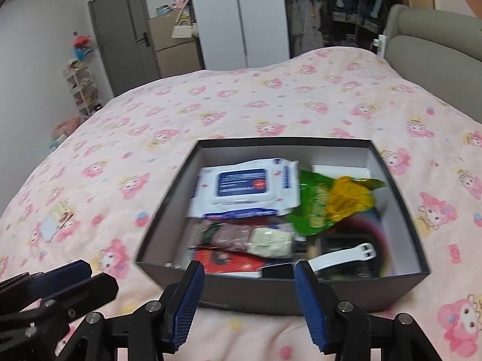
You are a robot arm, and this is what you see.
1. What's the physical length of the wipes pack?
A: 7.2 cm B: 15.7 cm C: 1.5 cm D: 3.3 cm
B
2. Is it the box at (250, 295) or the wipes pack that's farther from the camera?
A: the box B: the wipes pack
B
